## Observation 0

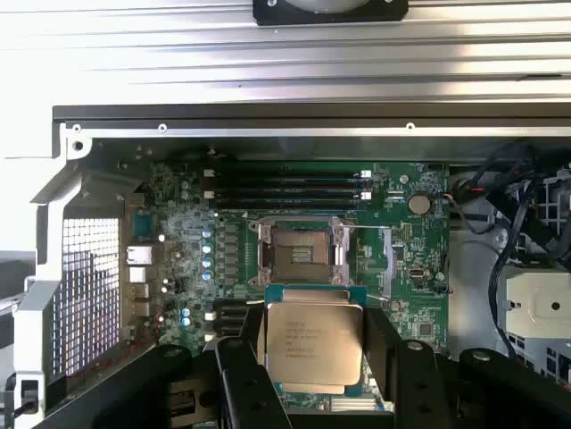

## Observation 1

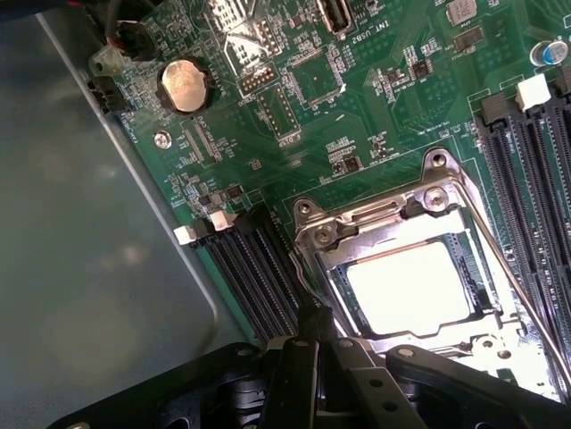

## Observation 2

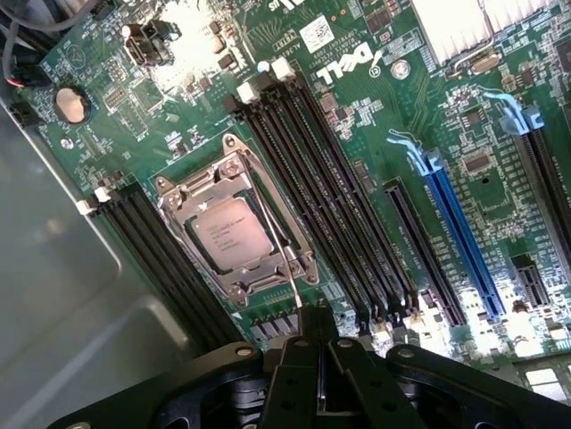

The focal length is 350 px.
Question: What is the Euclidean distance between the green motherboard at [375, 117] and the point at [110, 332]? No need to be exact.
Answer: 0.20 metres.

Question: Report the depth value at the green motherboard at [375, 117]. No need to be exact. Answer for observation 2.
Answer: 0.17 metres.

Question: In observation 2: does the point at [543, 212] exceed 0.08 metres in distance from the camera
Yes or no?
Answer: Yes.

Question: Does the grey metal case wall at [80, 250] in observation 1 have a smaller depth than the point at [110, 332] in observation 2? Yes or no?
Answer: Yes.

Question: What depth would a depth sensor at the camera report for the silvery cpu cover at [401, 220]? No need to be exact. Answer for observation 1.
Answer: 0.14 metres.

